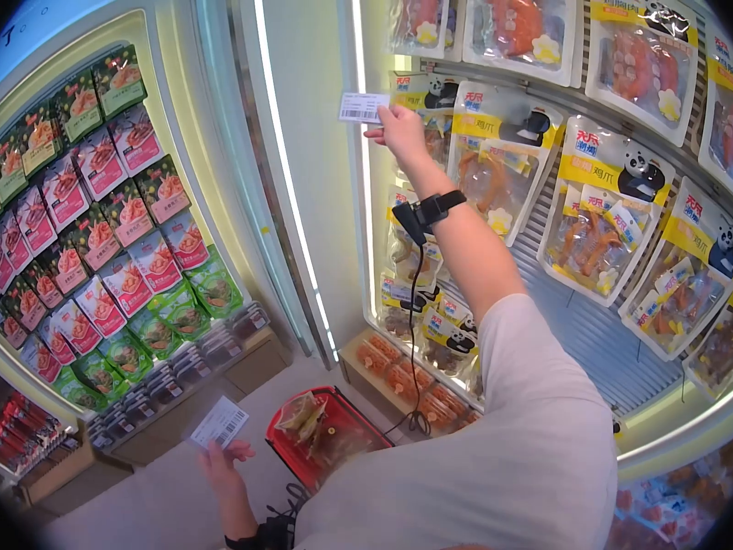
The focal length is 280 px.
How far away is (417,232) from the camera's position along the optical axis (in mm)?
427

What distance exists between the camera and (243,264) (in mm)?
1523

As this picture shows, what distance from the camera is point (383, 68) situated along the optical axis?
58.8cm

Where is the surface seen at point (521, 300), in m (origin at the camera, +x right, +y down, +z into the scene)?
(0.185, 0.031, 0.301)

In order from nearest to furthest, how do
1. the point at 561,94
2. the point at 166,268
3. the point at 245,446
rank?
the point at 245,446 < the point at 561,94 < the point at 166,268

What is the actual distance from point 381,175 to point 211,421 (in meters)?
0.757

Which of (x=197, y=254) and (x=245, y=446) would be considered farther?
(x=197, y=254)

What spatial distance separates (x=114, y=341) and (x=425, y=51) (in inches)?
63.33

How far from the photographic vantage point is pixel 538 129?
377 millimetres

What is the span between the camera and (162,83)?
0.584 meters

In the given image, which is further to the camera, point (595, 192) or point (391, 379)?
point (391, 379)

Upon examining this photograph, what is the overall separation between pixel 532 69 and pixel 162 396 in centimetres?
178.7

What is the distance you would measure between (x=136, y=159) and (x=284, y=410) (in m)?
1.106

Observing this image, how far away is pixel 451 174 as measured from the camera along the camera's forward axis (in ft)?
1.847

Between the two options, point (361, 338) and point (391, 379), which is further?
point (361, 338)

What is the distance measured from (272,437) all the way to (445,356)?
0.791m

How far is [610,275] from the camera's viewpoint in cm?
35.7

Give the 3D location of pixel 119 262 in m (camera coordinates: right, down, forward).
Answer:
(-1.004, -0.045, 0.821)

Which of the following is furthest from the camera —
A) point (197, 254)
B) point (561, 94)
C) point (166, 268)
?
point (197, 254)

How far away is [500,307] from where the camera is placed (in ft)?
1.007

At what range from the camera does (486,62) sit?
0.325m

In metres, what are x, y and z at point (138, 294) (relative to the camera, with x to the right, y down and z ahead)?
(-0.965, 0.087, 0.906)

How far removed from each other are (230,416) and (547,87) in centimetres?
79.9
